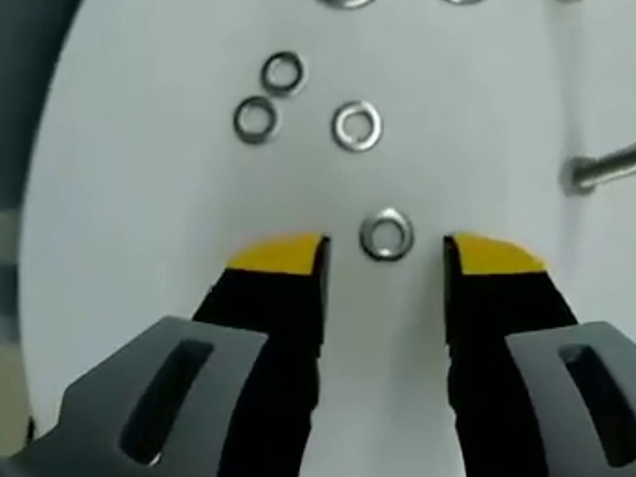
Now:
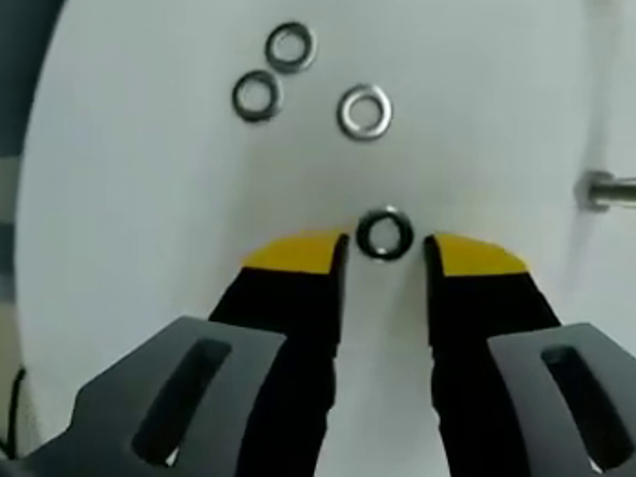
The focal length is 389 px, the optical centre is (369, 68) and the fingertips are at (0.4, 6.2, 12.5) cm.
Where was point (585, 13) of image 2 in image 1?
[547, 20]
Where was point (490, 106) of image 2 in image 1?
[470, 112]
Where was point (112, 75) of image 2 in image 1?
[115, 111]
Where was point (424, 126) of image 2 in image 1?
[411, 135]
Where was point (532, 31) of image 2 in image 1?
[500, 42]
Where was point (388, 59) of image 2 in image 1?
[374, 77]
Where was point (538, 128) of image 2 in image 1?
[516, 127]
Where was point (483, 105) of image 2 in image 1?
[463, 110]
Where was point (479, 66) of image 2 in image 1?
[456, 77]
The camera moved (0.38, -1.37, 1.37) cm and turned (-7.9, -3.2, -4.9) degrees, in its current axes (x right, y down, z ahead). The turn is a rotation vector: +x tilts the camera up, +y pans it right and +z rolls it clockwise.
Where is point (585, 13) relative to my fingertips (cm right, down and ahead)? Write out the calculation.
Same point in image 1: (547, 20)
Lens distortion: too large to triangulate
Depth by eye ≈ 14.4 cm
Right of the camera ≈ 9.1 cm
Down from the camera ≈ -2.3 cm
Offset = (right, down, depth) − fingertips = (9.1, -2.3, 14.4) − (0.4, 6.2, 12.5) = (8.7, -8.5, 1.9) cm
If I closed now, would that point be between the fingertips? no
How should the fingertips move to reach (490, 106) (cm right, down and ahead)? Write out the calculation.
Same point in image 1: (470, 112)
Lens distortion: small
Corrected for the turn = (470, 112) rotated by (7.9, 3.2, 4.9) degrees = (491, 68)
Disparity in y = 68 − 106 = -38 px
Pixels from centre = 68 − 68 = 0 px
Depth = (focal length × move down − pixels from centre × move ahead) / disparity = (389 × (-1.37) − 0 × 1.37) / (-38) = (-532.93 − 0) / (-38) = -532.93 / (-38) = 14.0 cm
Right of the camera ≈ 4.5 cm
Down from the camera ≈ 1.5 cm
Offset = (right, down, depth) − fingertips = (4.5, 1.5, 14.0) − (0.4, 6.2, 12.5) = (4.1, -4.7, 1.5) cm
If I closed now, would that point be between the fingertips? no
